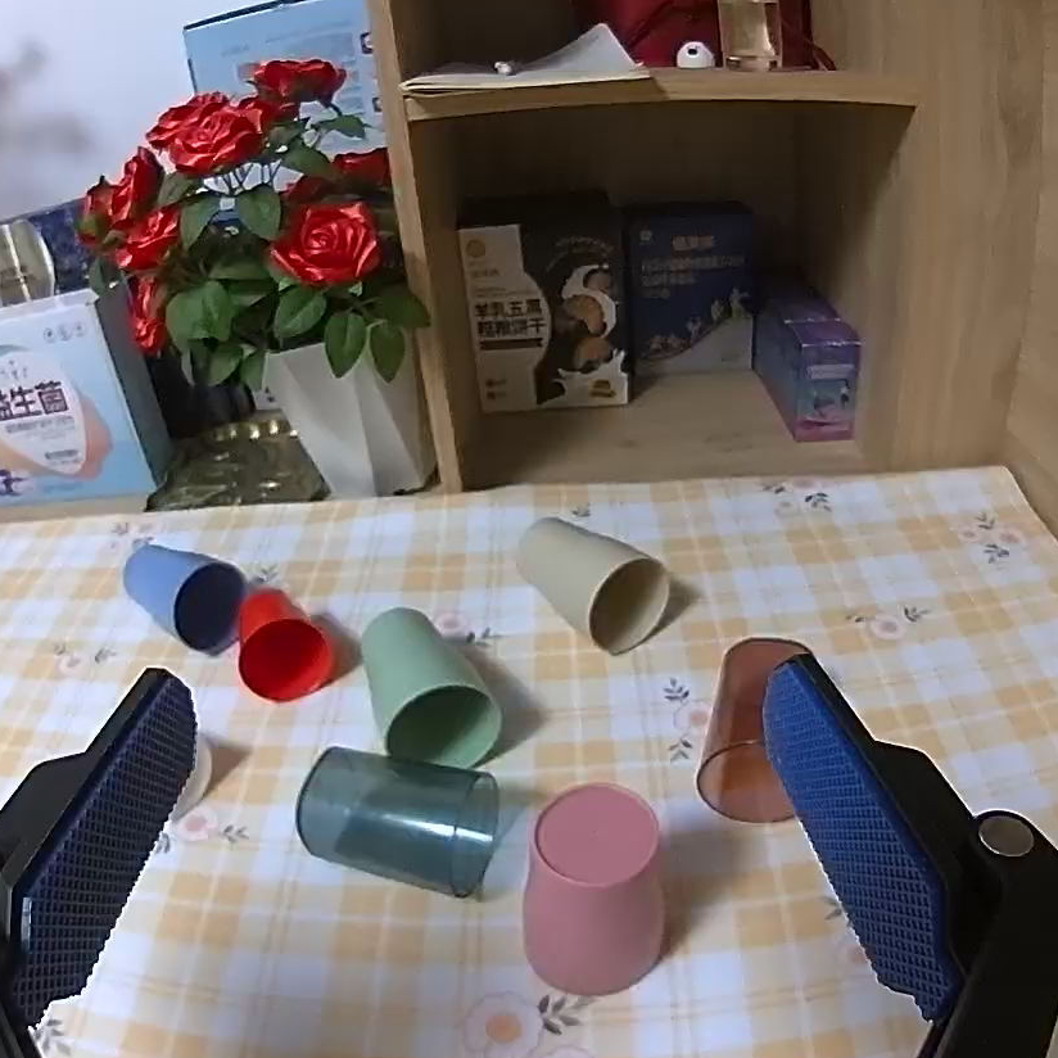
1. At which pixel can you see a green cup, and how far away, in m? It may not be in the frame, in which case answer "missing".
(429, 686), 0.429 metres
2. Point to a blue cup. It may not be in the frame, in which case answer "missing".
(185, 589)
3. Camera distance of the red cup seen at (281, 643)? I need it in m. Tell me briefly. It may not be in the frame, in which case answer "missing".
From the lens, the red cup seen at (281, 643) is about 0.533 metres away.
